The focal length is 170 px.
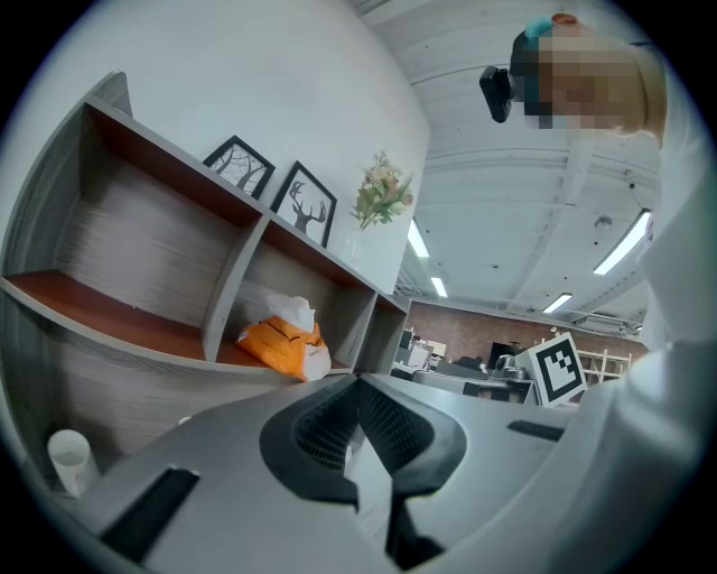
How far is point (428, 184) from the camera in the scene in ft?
5.921

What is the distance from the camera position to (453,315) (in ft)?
14.942

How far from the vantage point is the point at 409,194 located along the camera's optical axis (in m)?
0.400

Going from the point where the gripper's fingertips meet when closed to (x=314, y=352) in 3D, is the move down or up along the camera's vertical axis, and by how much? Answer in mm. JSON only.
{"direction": "down", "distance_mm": 61}

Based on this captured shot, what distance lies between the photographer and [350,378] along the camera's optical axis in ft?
0.329

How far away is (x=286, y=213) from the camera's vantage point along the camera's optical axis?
31.1 centimetres

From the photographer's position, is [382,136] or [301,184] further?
[382,136]

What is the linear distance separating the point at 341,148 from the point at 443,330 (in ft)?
16.695

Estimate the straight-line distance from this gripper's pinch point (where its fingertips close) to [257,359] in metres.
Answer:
0.232

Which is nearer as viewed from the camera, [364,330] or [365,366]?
[364,330]

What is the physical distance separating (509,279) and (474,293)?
1.183m

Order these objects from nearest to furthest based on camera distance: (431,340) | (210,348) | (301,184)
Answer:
(210,348) < (301,184) < (431,340)

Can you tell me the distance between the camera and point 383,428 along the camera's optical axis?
76 mm

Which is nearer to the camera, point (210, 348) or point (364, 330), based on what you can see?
point (210, 348)

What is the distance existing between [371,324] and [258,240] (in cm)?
56.8

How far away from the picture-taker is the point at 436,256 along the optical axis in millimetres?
3197

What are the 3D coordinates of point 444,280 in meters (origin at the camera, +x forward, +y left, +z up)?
(4.008, -2.128, 0.156)

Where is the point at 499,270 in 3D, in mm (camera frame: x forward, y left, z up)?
(2711, -2679, 314)

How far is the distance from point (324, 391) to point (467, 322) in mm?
5283

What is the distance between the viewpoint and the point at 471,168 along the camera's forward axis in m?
1.389

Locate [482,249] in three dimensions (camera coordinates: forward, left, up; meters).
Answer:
(2.457, -2.064, 0.636)

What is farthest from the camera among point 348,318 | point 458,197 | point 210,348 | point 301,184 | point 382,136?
point 458,197

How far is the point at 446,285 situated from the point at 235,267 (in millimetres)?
4696

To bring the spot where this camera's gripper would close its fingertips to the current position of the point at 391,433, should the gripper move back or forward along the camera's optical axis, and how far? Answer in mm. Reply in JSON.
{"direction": "back", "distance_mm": 39}

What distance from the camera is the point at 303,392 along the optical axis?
0.077 metres

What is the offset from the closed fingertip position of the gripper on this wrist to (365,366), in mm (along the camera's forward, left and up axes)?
(536, -16, -267)

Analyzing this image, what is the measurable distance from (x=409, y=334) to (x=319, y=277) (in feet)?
8.817
